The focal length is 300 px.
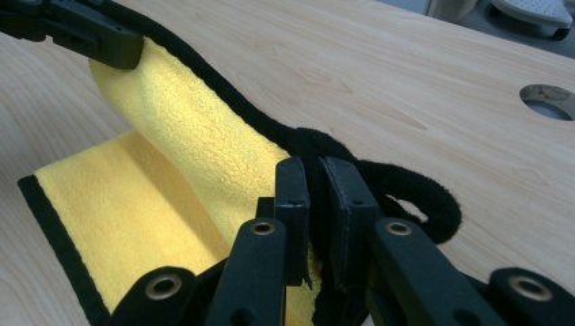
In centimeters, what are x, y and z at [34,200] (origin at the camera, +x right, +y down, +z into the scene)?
(-16.1, 2.4, 18.7)

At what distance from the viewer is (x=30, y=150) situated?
23.5 centimetres

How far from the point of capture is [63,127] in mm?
251

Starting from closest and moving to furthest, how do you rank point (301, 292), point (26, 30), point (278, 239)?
point (278, 239) < point (301, 292) < point (26, 30)

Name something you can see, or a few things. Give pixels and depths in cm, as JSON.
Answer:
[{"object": "cloth", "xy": [183, 128], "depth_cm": 14.7}]

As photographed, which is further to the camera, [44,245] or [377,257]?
[44,245]

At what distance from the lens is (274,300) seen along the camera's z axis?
47 millimetres

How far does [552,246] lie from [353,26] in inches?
11.32

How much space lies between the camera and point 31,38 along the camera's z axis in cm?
14.2

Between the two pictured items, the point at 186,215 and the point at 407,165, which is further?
the point at 407,165

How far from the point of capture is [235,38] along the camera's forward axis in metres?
0.341

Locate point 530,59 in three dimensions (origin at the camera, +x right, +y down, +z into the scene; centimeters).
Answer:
(24.4, -10.4, 29.3)

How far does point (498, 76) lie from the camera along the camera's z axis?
0.275 meters

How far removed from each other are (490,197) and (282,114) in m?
0.161

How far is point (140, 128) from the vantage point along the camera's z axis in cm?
16.3

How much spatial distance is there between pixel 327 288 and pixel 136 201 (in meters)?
0.150

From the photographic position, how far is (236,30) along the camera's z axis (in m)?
0.354

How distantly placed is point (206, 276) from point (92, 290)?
13.7 cm
